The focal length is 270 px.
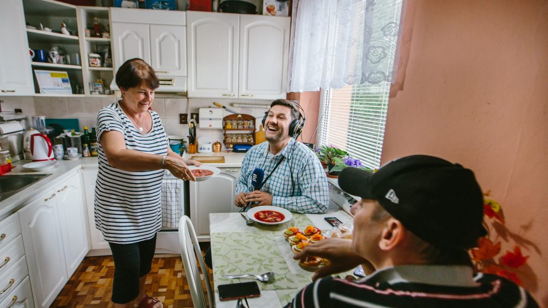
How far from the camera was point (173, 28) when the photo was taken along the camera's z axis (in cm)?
254

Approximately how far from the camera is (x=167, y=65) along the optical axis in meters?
2.59

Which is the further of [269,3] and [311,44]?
[269,3]

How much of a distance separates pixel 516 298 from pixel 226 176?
7.70ft

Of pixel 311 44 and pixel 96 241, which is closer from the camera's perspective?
pixel 311 44

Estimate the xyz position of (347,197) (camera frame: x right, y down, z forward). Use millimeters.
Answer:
(470, 278, 1729)

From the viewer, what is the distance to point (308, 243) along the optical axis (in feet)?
3.77

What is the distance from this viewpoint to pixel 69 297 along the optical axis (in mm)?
2006

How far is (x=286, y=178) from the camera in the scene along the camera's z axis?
1.75m

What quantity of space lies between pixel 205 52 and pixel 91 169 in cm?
147

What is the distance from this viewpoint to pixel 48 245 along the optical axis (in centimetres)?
183

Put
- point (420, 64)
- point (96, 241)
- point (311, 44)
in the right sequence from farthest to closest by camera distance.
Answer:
1. point (96, 241)
2. point (311, 44)
3. point (420, 64)

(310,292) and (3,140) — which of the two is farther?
(3,140)

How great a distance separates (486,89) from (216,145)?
2.55 metres

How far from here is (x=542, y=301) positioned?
0.74 metres

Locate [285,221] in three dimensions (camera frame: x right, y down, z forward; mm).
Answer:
(57, 342, 1387)

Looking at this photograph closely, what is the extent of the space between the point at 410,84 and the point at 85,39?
272 cm

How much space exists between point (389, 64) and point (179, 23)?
6.87ft

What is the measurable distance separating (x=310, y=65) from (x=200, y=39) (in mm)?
1204

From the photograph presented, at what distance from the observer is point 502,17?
836mm

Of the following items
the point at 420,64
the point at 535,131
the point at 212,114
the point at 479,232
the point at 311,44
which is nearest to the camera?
the point at 479,232

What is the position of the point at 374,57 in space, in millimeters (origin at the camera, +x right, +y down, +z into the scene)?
(463, -442, 1248)

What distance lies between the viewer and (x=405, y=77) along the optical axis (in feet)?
4.20
